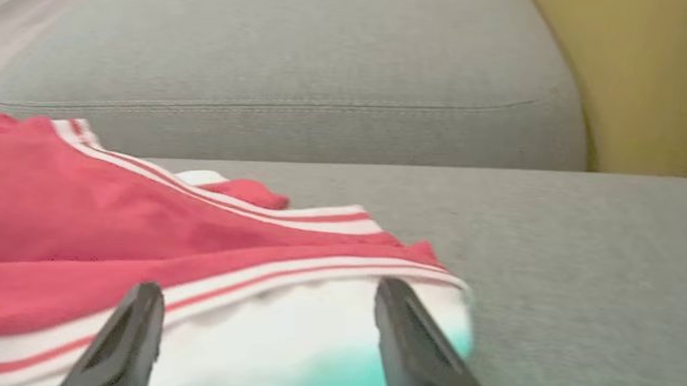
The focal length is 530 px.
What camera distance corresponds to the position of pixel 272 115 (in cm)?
43.1

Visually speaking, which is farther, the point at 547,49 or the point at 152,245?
the point at 547,49

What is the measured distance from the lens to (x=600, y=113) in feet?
1.58

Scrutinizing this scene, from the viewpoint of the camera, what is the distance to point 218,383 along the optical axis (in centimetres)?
12.4

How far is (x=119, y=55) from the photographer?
46.9cm

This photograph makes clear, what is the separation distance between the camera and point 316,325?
0.14m

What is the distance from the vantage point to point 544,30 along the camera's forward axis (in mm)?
548

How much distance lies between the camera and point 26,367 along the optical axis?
0.12 metres

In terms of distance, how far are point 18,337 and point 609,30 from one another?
494 millimetres

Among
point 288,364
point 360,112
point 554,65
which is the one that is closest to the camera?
point 288,364

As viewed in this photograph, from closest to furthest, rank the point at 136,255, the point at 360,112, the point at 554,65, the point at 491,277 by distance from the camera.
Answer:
1. the point at 136,255
2. the point at 491,277
3. the point at 360,112
4. the point at 554,65

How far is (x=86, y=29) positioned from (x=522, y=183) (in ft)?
1.48

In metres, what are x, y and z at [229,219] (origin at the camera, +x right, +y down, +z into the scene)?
(-0.040, 0.009, 0.182)

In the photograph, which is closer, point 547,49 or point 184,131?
point 184,131

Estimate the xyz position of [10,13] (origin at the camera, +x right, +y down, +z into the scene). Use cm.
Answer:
(-118.2, -64.8, 179.7)

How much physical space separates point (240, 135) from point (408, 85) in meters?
0.14

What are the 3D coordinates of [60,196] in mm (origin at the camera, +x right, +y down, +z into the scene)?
(-96, 1, 169)

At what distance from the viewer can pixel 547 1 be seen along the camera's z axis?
0.65m

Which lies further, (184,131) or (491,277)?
(184,131)

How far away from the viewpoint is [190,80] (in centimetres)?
44.4

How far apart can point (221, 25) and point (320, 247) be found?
38.3cm

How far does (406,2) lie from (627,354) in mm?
425

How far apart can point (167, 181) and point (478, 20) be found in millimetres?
395
